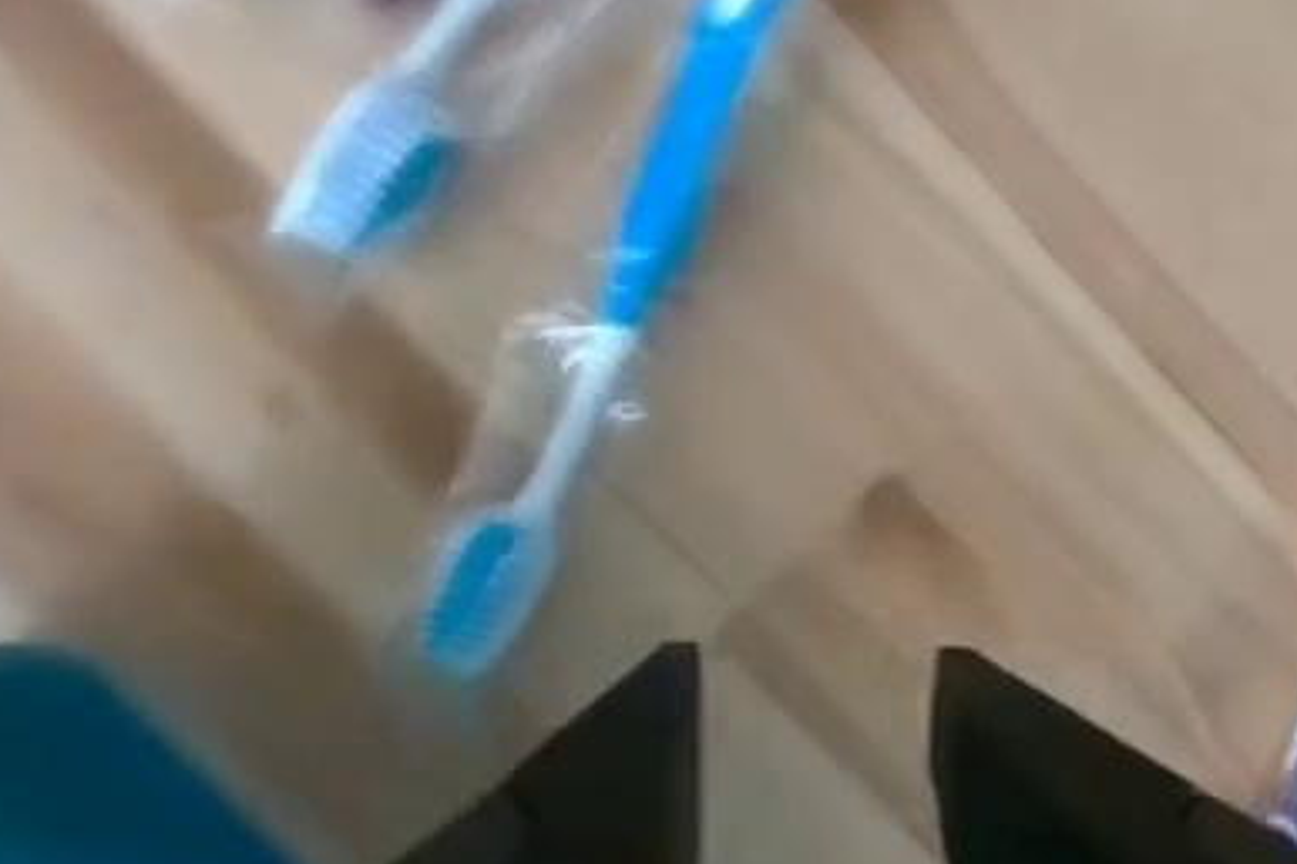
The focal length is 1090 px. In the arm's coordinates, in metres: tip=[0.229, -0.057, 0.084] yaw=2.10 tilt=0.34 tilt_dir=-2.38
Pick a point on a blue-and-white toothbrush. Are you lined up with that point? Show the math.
Blue-and-white toothbrush: pixel (381, 159)
Spot straight below the gripper: (834, 623)
Error right in the picture ≈ -0.074 m
Error up in the picture ≈ 0.078 m
Picture right, in the arm's axes = (cos(yaw), sin(yaw)) = (cos(2.10), sin(2.10)) = (-0.505, 0.863)
Picture up, in the arm's axes = (-sin(yaw), cos(yaw)) = (-0.863, -0.505)
Move = error right × picture right + error up × picture up = -0.074 × (-0.505, 0.863) + 0.078 × (-0.863, -0.505) = (-0.030, -0.103) m
New position = tip + move = (0.229, -0.057) + (-0.030, -0.103) = (0.199, -0.160) m
Length of the move = √((-0.030)² + (-0.103)²) = 0.107 m
Lined up (within 0.02 m)? 0.107 ≥ 0.02, so no
